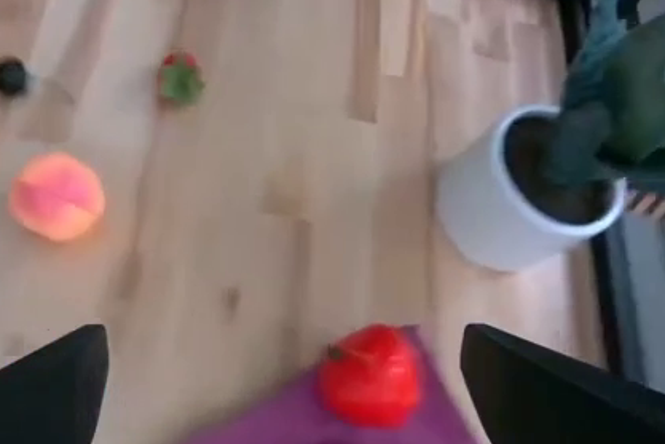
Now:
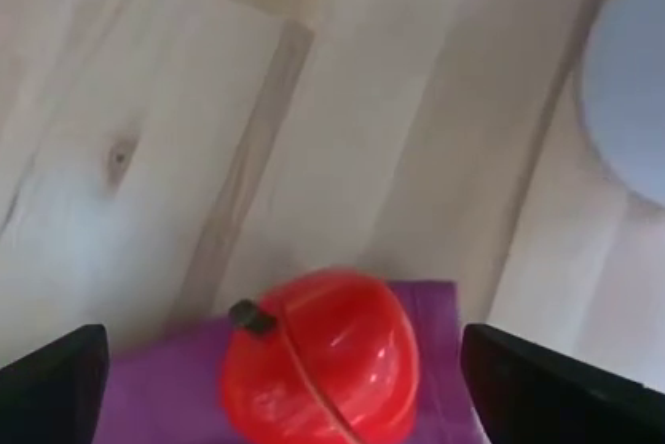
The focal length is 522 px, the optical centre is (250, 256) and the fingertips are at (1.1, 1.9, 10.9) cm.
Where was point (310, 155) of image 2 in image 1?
[325, 280]
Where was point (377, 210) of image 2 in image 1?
[365, 299]
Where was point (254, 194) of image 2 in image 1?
[303, 305]
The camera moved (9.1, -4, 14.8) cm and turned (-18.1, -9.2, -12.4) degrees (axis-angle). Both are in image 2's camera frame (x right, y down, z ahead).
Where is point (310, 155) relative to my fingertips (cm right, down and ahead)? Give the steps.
Same point in image 1: (325, 280)
Lens distortion: small
Corrected for the turn = (325, 280) rotated by (18.1, 9.2, 12.4) degrees = (428, 137)
Parallax in x = 428 − 310 = 118 px
Pixels from centre = 428 − 250 = 178 px
Depth = (focal length × move right − pixels from centre × move ahead) ÷ parallax = (522 × 9.1 − 178 × 14.8) ÷ 118 = (4750.2 − 2634.4) ÷ 118 = 2115.8 ÷ 118 = 17.9 cm
Right of the camera = (x − centre x) × depth ÷ focal length = (310 − 250) × 17.9 ÷ 522 = 2.1 cm
Down from the camera = (y − centre y) × depth ÷ focal length = (155 − 256) × 17.9 ÷ 522 = -3.5 cm
From the fingertips = (right, down, depth) − fingertips = (2.1, -3.5, 17.9) − (1.1, 1.9, 10.9) = (1.0, -5.4, 7.0) cm
Between the fingers? no
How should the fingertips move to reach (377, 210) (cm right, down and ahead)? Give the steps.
Same point in image 1: (365, 299)
Lens distortion: small
Corrected for the turn = (365, 299) rotated by (18.1, 9.2, 12.4) degrees = (465, 166)
Parallax in x = 465 − 377 = 88 px
Pixels from centre = 465 − 250 = 215 px
Depth = (focal length × move right − pixels from centre × move ahead) ÷ parallax = (522 × 9.1 − 215 × 14.8) ÷ 88 = (4750.2 − 3182) ÷ 88 = 1568.2 ÷ 88 = 17.8 cm
Right of the camera = (x − centre x) × depth ÷ focal length = (377 − 250) × 17.8 ÷ 522 = 4.3 cm
Down from the camera = (y − centre y) × depth ÷ focal length = (210 − 256) × 17.8 ÷ 522 = -1.6 cm
From the fingertips = (right, down, depth) − fingertips = (4.3, -1.6, 17.8) − (1.1, 1.9, 10.9) = (3.2, -3.5, 6.9) cm
Between the fingers? no
